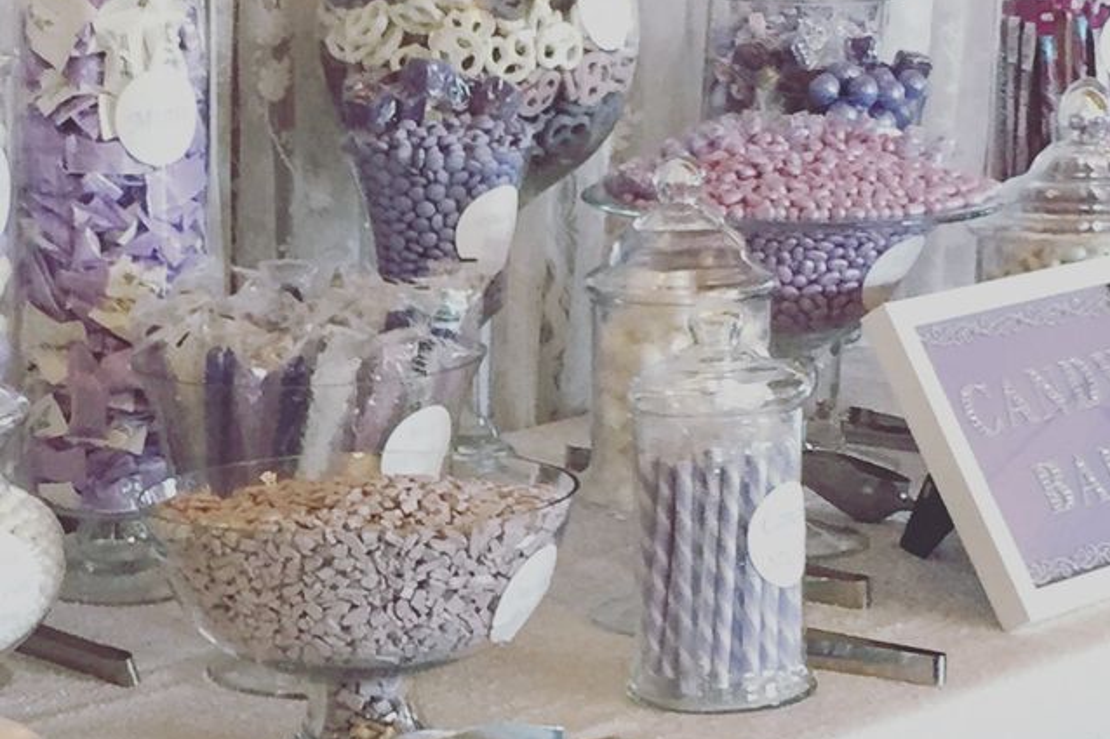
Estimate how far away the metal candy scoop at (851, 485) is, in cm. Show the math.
Endpoints: (802, 464), (910, 509)
Physical span ≈ 9.1 cm
Span in the image = sqrt((910 - 802)^2 + (509 - 464)^2) = 117 px
Focal length ≈ 3660 px
Distance from the camera = focal length * physical span / span in the image = 3660 * 9.1 / 117 = 284.7 cm
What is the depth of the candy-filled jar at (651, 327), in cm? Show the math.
Endpoints: (605, 186), (600, 505)
Physical span ≈ 23.7 cm
Span in the image = sqrt((605 - 600)^2 + (505 - 186)^2) = 319 px
Distance from the camera = focal length * physical span / span in the image = 3660 * 23.7 / 319 = 271.9 cm
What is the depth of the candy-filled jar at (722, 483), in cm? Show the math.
Endpoints: (717, 304), (717, 715)
Physical span ≈ 27.0 cm
Span in the image = 715 - 304 = 411 px
Distance from the camera = focal length * physical span / span in the image = 3660 * 27.0 / 411 = 240.4 cm
